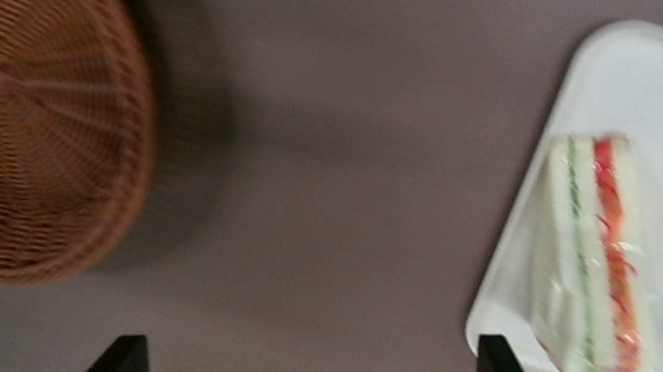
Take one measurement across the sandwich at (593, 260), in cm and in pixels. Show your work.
Real span ~ 7.3 cm
Edge pixels: (529, 265), (644, 257)
Span in the image = sqrt((644 - 529)**2 + (265 - 257)**2) = 115 px
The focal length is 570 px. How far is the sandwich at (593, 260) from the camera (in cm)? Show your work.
Depth = focal length * real span / span in the image = 570 * 7.3 / 115 = 36.2 cm
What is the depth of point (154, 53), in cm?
39.5
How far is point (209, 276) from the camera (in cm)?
44.8
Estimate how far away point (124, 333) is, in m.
0.48
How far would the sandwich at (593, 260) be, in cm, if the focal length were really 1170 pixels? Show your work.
Depth = focal length * real span / span in the image = 1170 * 7.3 / 115 = 74.3 cm
